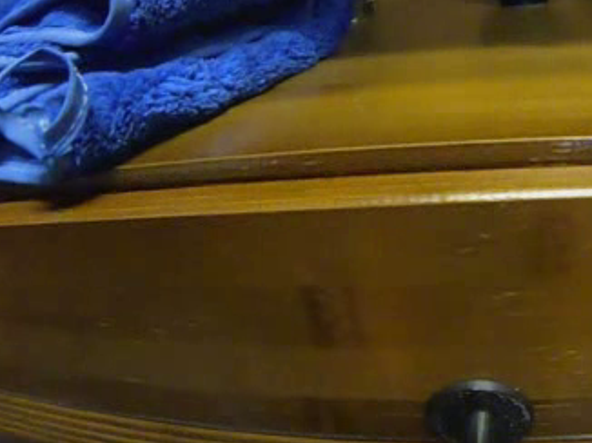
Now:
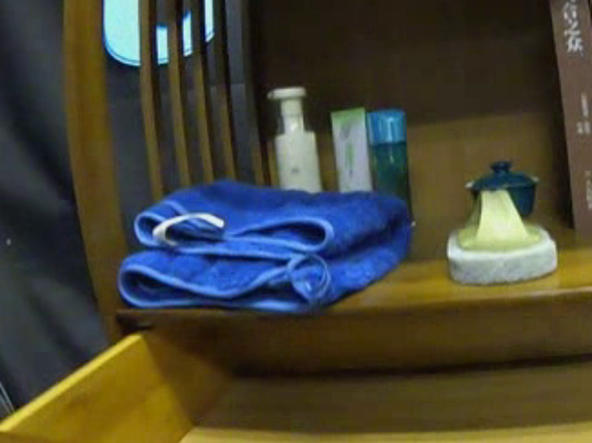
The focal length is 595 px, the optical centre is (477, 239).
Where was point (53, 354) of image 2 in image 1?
out of view
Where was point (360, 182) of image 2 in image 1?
out of view
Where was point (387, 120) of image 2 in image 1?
out of view
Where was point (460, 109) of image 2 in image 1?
out of view
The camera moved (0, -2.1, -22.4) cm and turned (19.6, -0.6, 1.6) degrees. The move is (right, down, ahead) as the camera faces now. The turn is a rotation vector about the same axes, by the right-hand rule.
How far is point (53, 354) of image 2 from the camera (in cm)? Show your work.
In image 1: out of view, so can't triangulate
Depth ≈ 108.3 cm
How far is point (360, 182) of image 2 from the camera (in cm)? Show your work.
In image 1: out of view, so can't triangulate
Depth ≈ 58.5 cm
